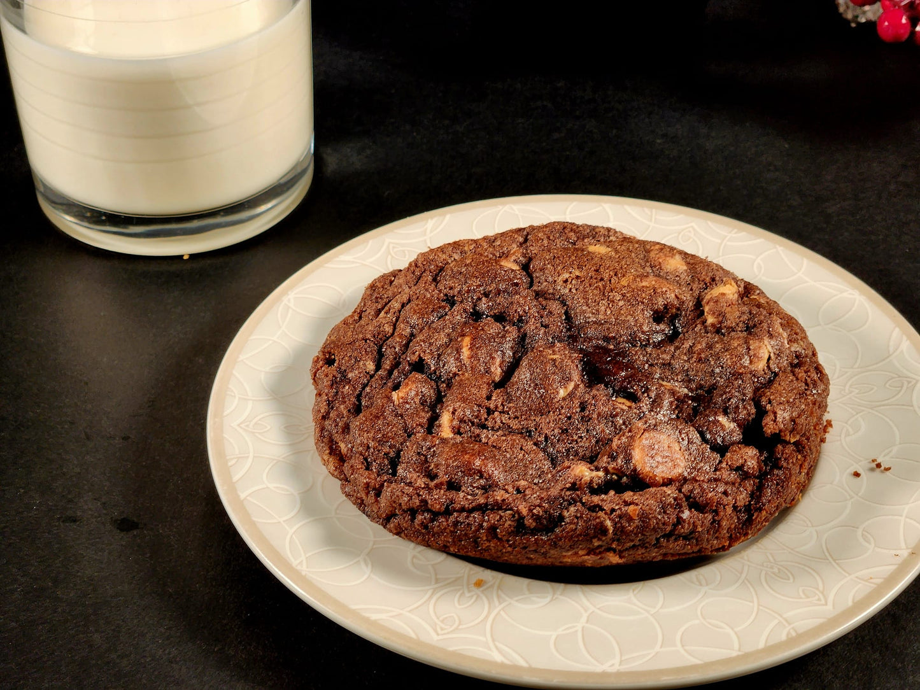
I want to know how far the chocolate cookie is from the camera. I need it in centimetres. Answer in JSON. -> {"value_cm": 31.1}
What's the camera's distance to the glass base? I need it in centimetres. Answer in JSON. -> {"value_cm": 40.2}
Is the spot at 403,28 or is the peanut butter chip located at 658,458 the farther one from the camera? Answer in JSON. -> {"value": "spot at 403,28"}
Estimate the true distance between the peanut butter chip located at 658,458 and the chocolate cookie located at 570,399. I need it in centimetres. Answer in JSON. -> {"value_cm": 2.3}
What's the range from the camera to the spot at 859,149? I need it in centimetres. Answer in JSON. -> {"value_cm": 45.8}
